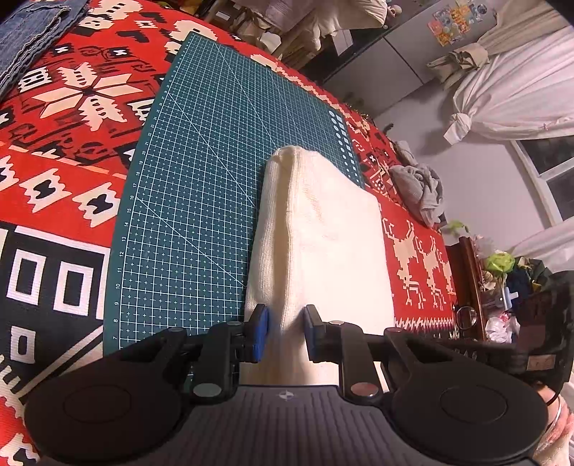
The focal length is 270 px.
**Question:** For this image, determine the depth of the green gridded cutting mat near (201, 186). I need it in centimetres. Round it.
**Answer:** 19 centimetres

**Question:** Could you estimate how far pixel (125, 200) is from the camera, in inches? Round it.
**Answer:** 6 inches

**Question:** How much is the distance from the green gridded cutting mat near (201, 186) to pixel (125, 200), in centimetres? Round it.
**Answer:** 6 centimetres

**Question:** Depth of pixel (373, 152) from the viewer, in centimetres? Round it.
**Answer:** 44 centimetres

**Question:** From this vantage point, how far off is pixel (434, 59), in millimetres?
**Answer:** 1162 millimetres

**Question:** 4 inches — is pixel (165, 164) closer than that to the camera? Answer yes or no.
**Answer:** No

